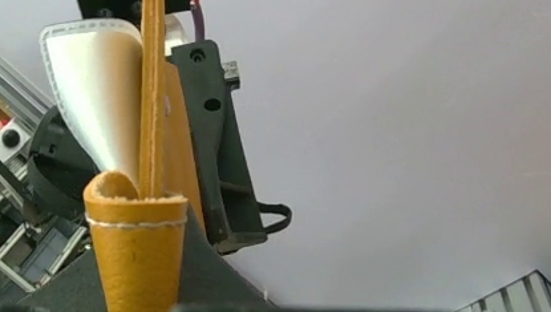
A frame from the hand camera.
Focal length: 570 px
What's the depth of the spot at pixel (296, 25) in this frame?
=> 62.7cm or so.
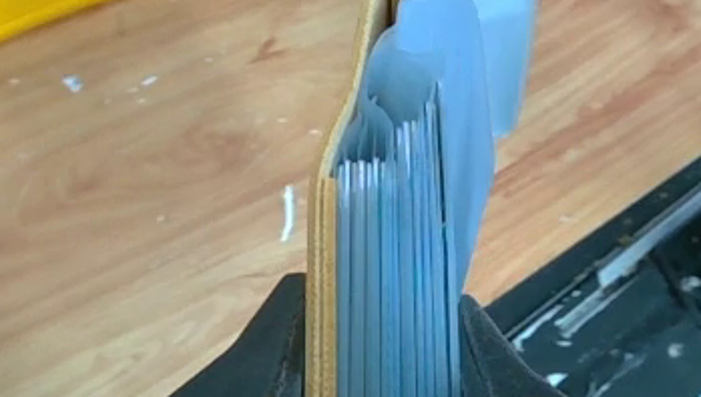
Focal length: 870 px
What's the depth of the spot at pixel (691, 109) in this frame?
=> 67.8cm or so.
